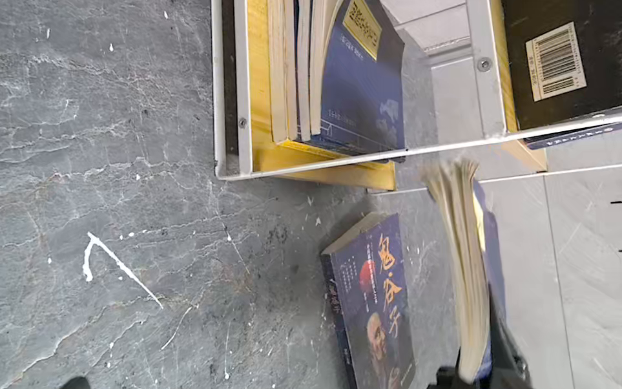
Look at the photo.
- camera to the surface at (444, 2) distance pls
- Roughly 76.8 cm.
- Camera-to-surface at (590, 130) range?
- Roughly 27.8 cm.
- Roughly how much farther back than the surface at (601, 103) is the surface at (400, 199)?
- Roughly 43.7 cm.
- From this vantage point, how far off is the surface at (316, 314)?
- Roughly 44.6 cm.
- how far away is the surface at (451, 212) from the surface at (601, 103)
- Roughly 10.0 cm.
